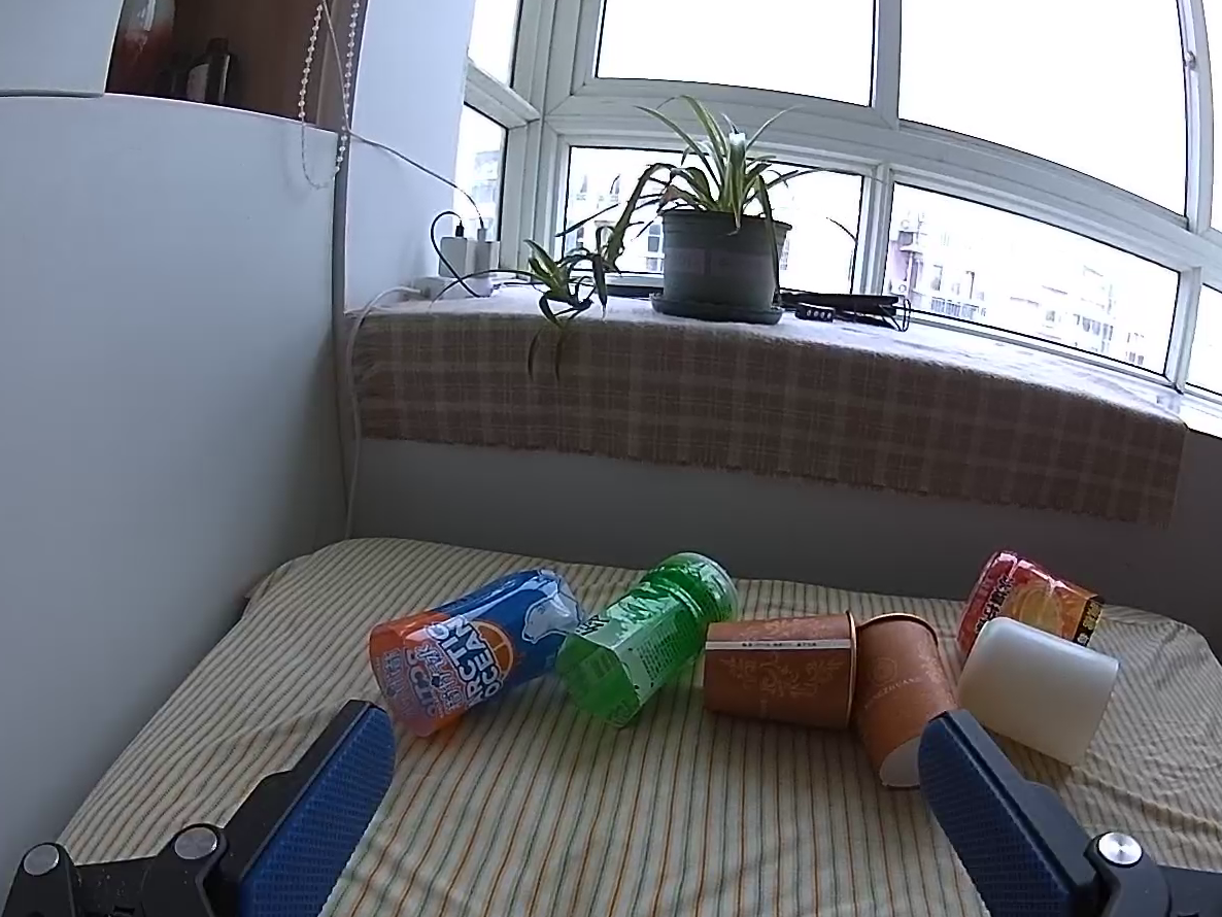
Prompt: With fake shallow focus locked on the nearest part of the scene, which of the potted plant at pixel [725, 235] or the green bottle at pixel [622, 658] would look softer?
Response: The potted plant

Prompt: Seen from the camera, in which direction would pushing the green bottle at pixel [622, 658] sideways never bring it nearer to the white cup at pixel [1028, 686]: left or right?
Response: Left

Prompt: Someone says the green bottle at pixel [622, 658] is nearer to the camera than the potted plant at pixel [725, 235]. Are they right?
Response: Yes

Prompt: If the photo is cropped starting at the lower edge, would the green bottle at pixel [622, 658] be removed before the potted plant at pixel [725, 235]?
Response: Yes

